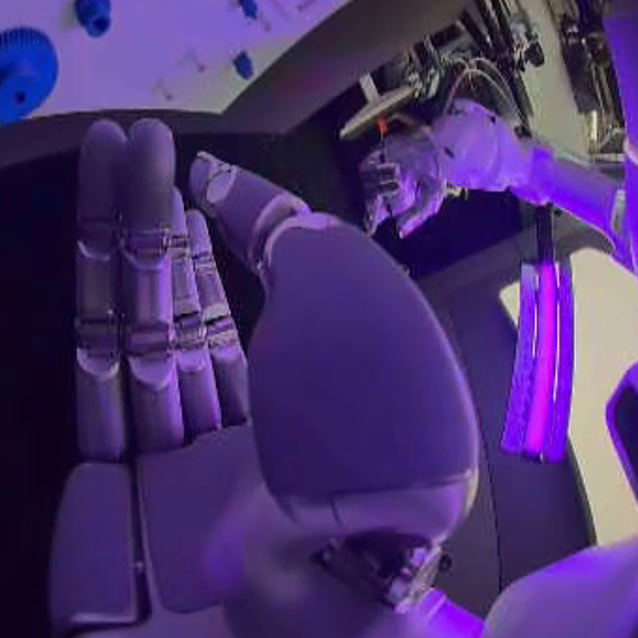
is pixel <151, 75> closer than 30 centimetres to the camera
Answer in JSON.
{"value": true}
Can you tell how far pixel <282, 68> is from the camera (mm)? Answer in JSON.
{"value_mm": 303}
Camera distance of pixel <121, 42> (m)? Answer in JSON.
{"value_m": 0.095}
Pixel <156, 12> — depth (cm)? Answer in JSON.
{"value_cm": 9.5}
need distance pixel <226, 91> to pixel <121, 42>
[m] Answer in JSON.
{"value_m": 0.195}
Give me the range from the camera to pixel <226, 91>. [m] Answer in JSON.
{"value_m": 0.267}
